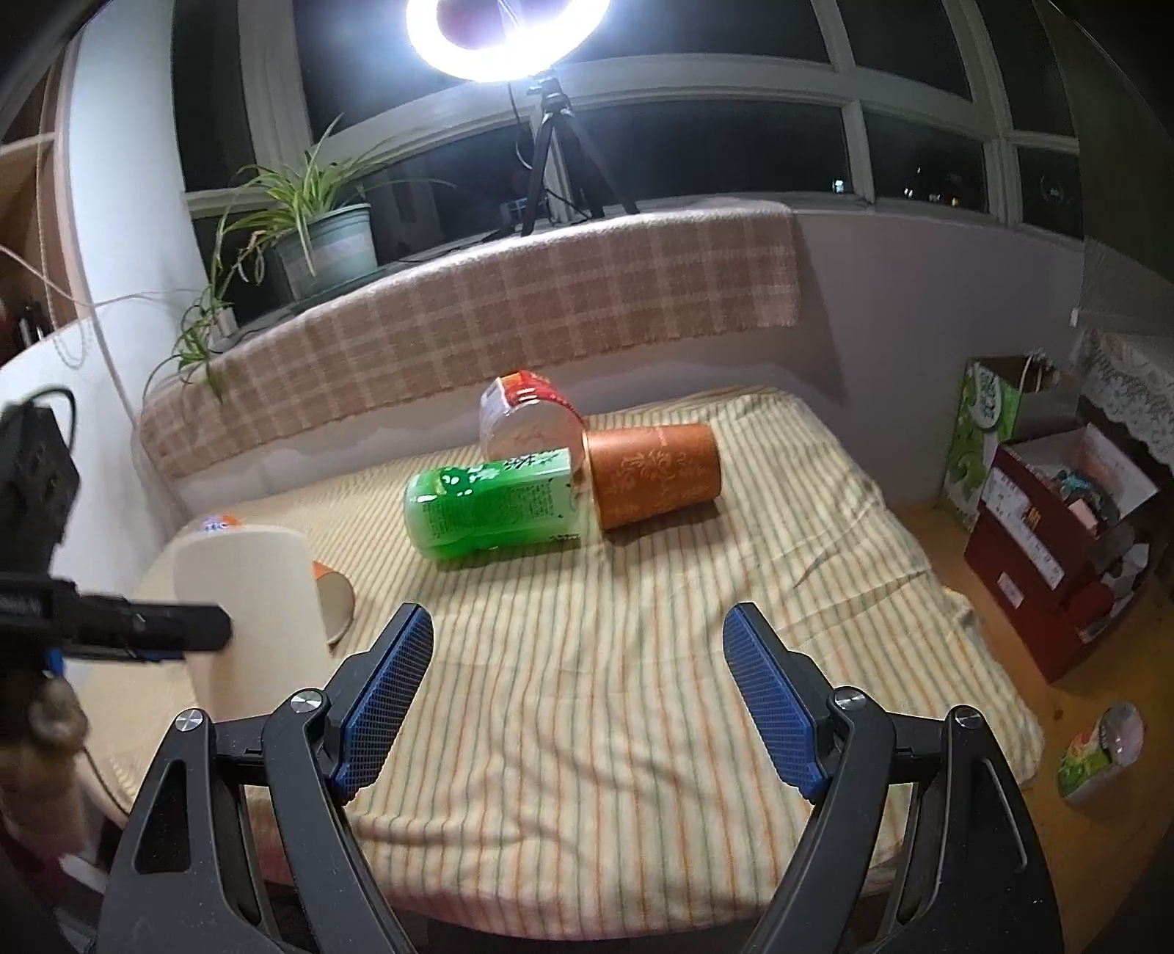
A person stands in front of the camera, facing it. Which of their hands, left or right, is farther from the pale cylinder near x=258, y=571?
A) right
B) left
B
If depth is the z coordinate along the optical axis, pointing away from the lens, is the depth of the green bottle near x=458, y=511 higher than that of the pale cylinder near x=258, y=571?
A) no
B) yes
B
Turning the image 90 degrees clockwise, in which half would the pale cylinder near x=258, y=571 land, bottom or top?
A) top
B) bottom
A
Suppose a lens blur is added that grows stronger with distance from the camera. Which of the pale cylinder near x=258, y=571 or the green bottle near x=458, y=511 would be less blurred?
A) the green bottle
B) the pale cylinder
B
